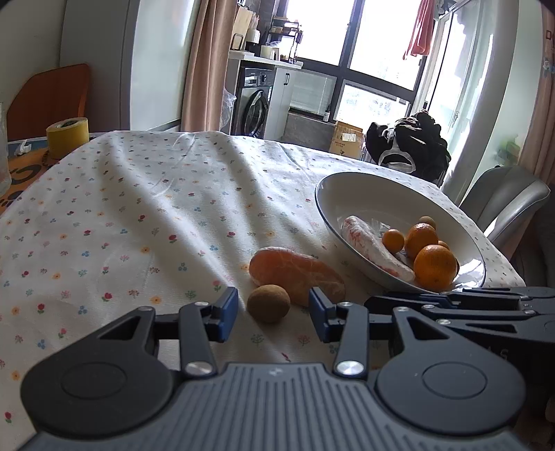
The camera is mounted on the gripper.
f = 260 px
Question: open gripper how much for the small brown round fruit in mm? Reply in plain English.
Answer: I'd estimate 27 mm.

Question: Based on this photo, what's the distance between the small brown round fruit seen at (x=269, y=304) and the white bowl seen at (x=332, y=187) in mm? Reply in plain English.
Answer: Estimated: 160 mm.

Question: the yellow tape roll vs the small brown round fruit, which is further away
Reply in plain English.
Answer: The yellow tape roll is more distant.

